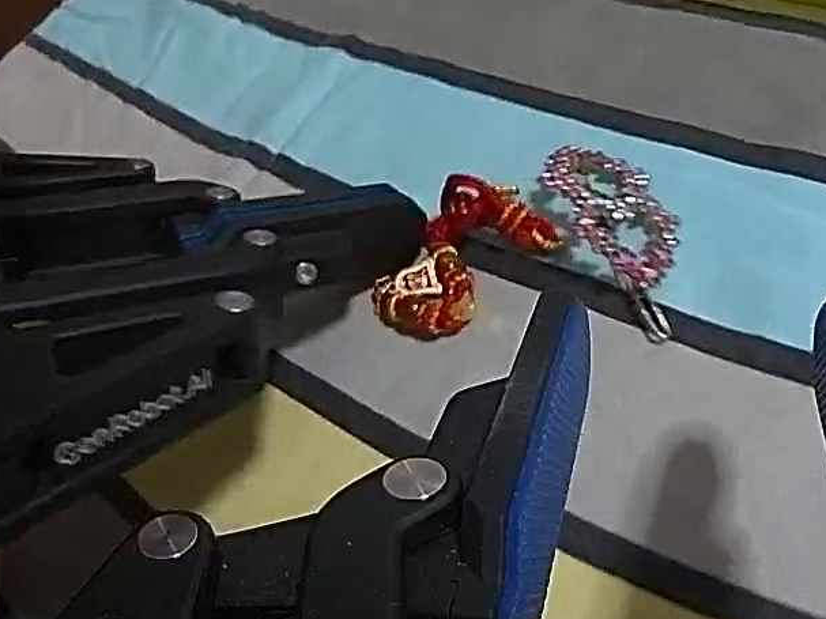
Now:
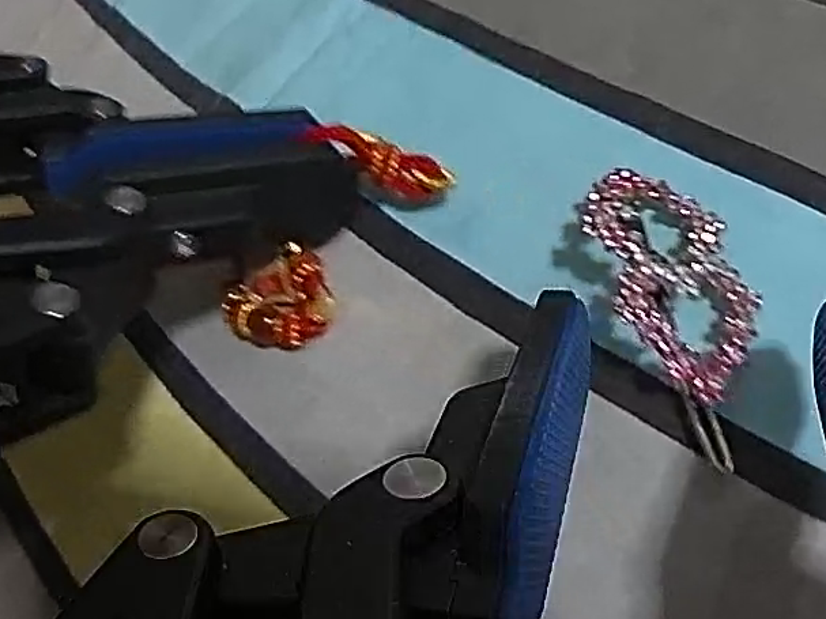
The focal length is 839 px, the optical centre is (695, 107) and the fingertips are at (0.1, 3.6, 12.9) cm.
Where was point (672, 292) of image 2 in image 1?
[613, 218]
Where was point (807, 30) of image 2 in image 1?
[700, 37]
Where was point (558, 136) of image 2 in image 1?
[519, 133]
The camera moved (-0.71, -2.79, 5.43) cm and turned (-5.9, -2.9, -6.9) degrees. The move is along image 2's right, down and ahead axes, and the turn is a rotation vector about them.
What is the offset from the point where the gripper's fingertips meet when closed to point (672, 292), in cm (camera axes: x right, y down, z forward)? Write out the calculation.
Match in image 1: (613, 218)
Lens distortion: small
With the camera's turn undone = (613, 218) rotated by (5.9, 2.9, 6.9) degrees = (649, 123)
Disparity in y = 123 - 292 = -169 px
Pixels from centre = 123 - 107 = 16 px
Depth = (focal length × move down - pixels from centre × move ahead) / disparity = (839 × (-2.79) - 16 × 5.43) / (-169) = (-2340.81 - 86.88) / (-169) = -2427.69 / (-169) = 14.4 cm
Right of the camera = (x - centre x) × depth / focal length = (672 - 695) × 14.4 / 839 = -0.4 cm
Down from the camera = (y - centre y) × depth / focal length = (292 - 107) × 14.4 / 839 = 3.2 cm
Offset = (right, down, depth) - fingertips = (-0.4, 3.2, 14.4) - (0.1, 3.6, 12.9) = (-0.5, -0.4, 1.5) cm
Would closing now pinch that exact spot? no
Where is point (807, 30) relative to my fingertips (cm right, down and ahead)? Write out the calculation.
Match in image 1: (700, 37)
Lens distortion: small
With the camera's turn undone = (700, 37) rotated by (5.9, 2.9, 6.9) degrees = (757, -47)
Disparity in y = -47 - 30 = -77 px
Pixels from centre = -47 - 107 = -154 px
Depth = (focal length × move down - pixels from centre × move ahead) / disparity = (839 × (-2.79) - (-154) × 5.43) / (-77) = (-2340.81 - (-836.22)) / (-77) = -1504.59 / (-77) = 19.5 cm
Right of the camera = (x - centre x) × depth / focal length = (807 - 695) × 19.5 / 839 = 2.6 cm
Down from the camera = (y - centre y) × depth / focal length = (30 - 107) × 19.5 / 839 = -1.8 cm
Offset = (right, down, depth) - fingertips = (2.6, -1.8, 19.5) - (0.1, 3.6, 12.9) = (2.5, -5.4, 6.6) cm
Would closing now pinch that exact spot? no
